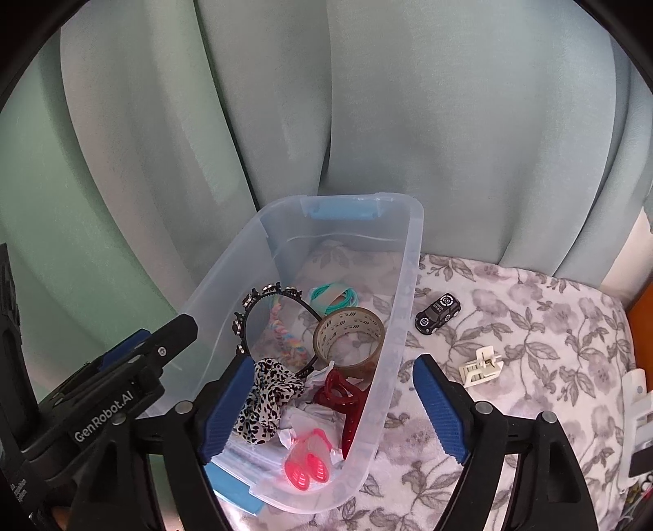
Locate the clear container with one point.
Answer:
(408, 262)

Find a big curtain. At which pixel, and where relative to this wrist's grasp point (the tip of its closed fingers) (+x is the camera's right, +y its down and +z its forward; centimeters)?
(367, 123), offset (3.9, -22.2, 11.3)

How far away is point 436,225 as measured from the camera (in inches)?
13.52

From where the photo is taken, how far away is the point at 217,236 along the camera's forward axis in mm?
304

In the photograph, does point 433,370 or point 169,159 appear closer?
point 433,370

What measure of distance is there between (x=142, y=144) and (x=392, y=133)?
28.0 cm

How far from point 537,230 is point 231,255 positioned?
401mm

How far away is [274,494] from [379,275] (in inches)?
13.99

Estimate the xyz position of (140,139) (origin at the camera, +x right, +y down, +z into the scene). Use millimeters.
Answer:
(-204, -156, 173)

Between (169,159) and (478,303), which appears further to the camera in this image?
(478,303)

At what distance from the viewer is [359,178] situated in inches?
12.62

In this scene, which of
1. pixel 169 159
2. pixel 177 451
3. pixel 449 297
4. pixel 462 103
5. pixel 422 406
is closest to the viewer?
pixel 177 451

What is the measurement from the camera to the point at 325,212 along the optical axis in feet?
1.044

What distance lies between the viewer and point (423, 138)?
234mm

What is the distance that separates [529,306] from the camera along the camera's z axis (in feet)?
0.980

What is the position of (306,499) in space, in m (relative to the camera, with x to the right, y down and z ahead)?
(-0.014, 0.114, 0.098)

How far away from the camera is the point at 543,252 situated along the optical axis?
0.906 feet

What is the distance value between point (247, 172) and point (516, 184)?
356mm

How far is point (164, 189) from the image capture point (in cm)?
22.5

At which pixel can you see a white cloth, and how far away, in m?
[531,327], 0.279 m
